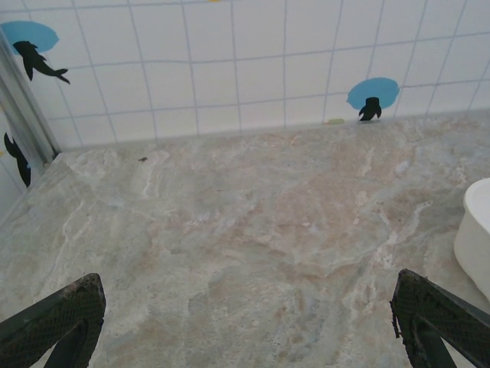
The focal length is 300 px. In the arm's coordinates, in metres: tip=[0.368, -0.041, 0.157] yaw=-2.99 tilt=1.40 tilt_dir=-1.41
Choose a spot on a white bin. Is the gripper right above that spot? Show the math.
White bin: at (472, 241)
Where the gripper would land: below the picture
Error right in the picture ≈ 0.179 m
Error up in the picture ≈ 0.111 m
Picture right, in the arm's axes = (cos(yaw), sin(yaw)) = (cos(-2.99), sin(-2.99)) = (-0.989, -0.151)
Picture up, in the arm's axes = (-sin(yaw), cos(yaw)) = (0.151, -0.989)
Move = error right × picture right + error up × picture up = 0.179 × (-0.989, -0.151) + 0.111 × (0.151, -0.989) = (-0.160, -0.137) m
Goal = tip + move = (0.368, -0.041) + (-0.160, -0.137) = (0.208, -0.178) m
Length of the move = √((-0.160)² + (-0.137)²) = 0.211 m
Lined up (within 0.02 m)? 0.211 ≥ 0.02, so no
